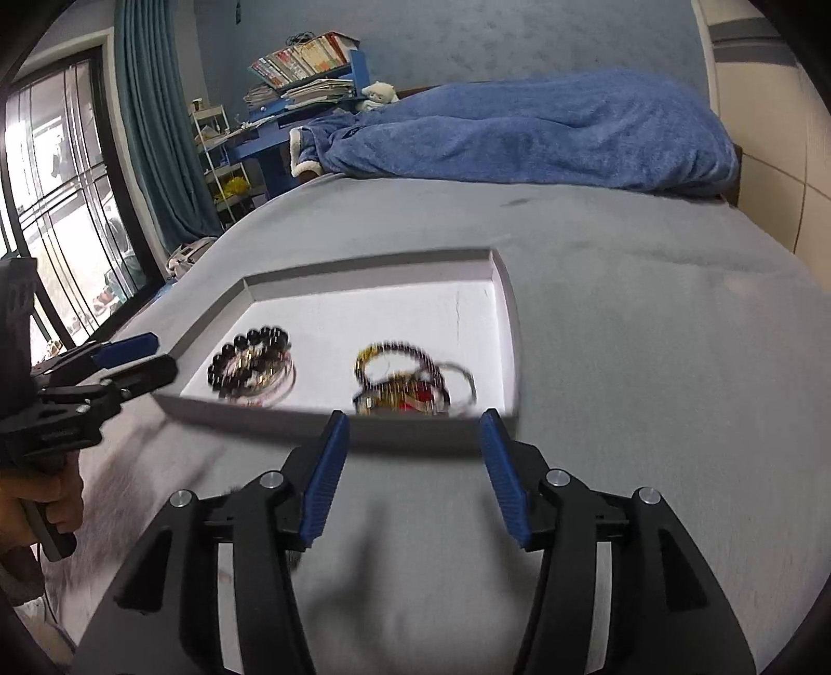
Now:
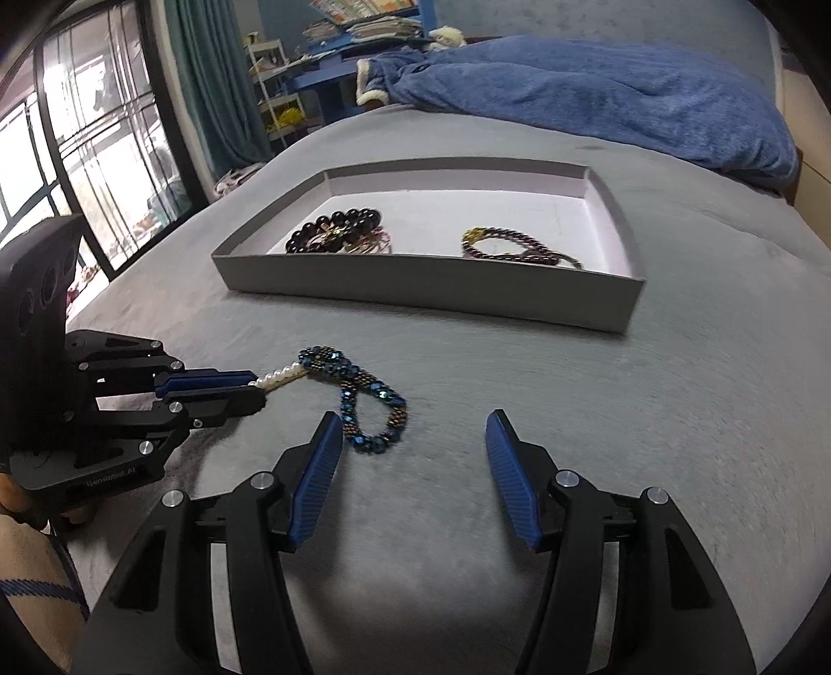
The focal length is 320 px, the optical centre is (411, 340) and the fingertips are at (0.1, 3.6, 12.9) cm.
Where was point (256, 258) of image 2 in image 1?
[180, 400]
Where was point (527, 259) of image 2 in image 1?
[411, 388]
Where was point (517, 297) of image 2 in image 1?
[391, 438]
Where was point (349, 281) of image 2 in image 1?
[254, 422]
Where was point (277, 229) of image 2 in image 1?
[205, 343]
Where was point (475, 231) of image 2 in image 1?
[369, 350]
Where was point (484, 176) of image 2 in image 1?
[392, 273]
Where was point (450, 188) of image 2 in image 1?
[360, 288]
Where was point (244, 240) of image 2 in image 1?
[179, 357]
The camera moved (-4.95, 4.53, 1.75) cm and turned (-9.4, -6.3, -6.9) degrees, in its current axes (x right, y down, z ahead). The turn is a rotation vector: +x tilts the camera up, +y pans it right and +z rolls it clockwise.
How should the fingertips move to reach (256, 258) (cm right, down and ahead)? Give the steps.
Match in image 1: (180, 400)
Lens distortion: too large to triangulate
Depth ~ 19.2 cm
Right of the camera ~ -10.4 cm
Down from the camera ~ -5.5 cm
From the fingertips = (right, down, depth) - fingertips = (-10.4, -5.5, 19.2) - (0.1, 3.6, 12.9) = (-10.5, -9.1, 6.3) cm
If I closed now, would that point be between the fingertips? no
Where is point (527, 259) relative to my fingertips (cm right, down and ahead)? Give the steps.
Match in image 1: (411, 388)
Lens distortion: too large to triangulate
Depth ~ 18.8 cm
Right of the camera ~ 7.4 cm
Down from the camera ~ -5.1 cm
From the fingertips = (right, down, depth) - fingertips = (7.4, -5.1, 18.8) - (0.1, 3.6, 12.9) = (7.3, -8.7, 5.9) cm
If I closed now, would that point be between the fingertips? no
